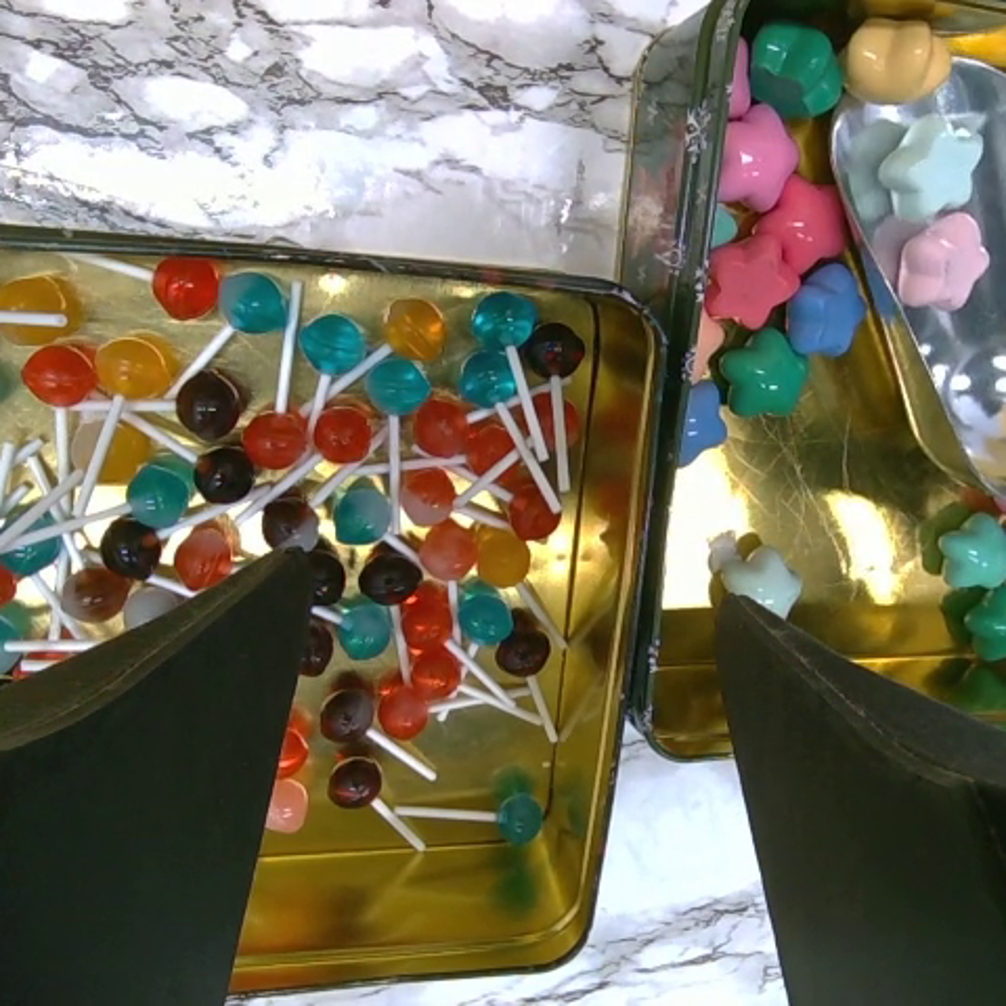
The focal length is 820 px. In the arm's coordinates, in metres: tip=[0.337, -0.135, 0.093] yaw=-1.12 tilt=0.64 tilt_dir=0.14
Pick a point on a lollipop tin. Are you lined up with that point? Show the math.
Lollipop tin: at (470, 923)
Going straight down, the gripper lands at: (456, 518)
Gap right in the picture ≈ -0.002 m
Gap up in the picture ≈ -0.110 m
Picture right, in the arm's axes = (cos(yaw), sin(yaw)) = (cos(-1.12), sin(-1.12)) = (0.436, -0.900)
Picture up, in the arm's axes = (-sin(yaw), cos(yaw)) = (0.900, 0.436)
Move = gap right · picture right + gap up · picture up = -0.002 · (0.436, -0.900) + (-0.110) · (0.900, 0.436) = (-0.100, -0.046) m
Goal = tip + move = (0.337, -0.135) + (-0.100, -0.046) = (0.237, -0.181) m
Distance to move = √((-0.100)² + (-0.046)²) = 0.110 m
Lined up (within 0.02 m)? 0.110 ≥ 0.02, so no
